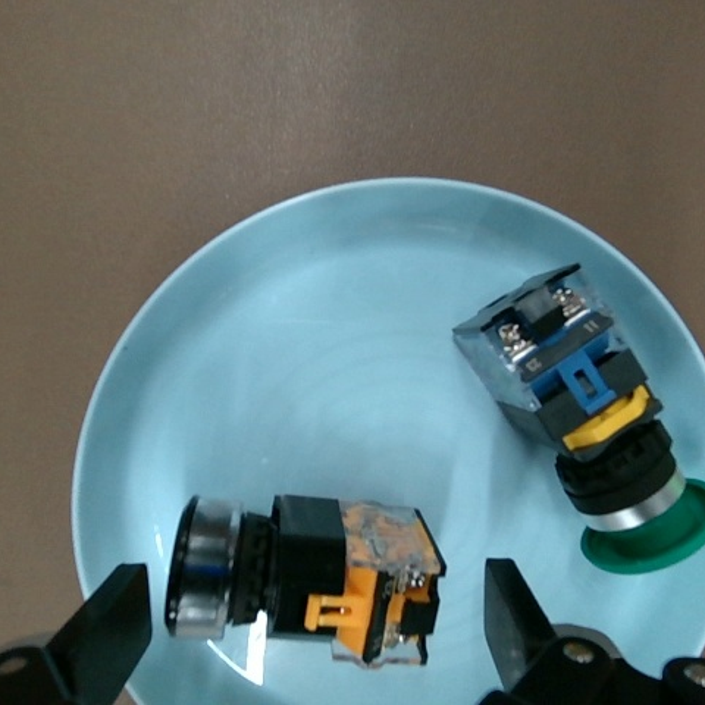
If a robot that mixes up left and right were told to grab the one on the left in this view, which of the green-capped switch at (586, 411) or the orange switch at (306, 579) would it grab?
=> the green-capped switch
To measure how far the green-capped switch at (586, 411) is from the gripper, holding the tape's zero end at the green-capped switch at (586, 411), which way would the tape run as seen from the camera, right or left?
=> left
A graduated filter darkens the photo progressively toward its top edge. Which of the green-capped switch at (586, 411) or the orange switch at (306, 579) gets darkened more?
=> the green-capped switch
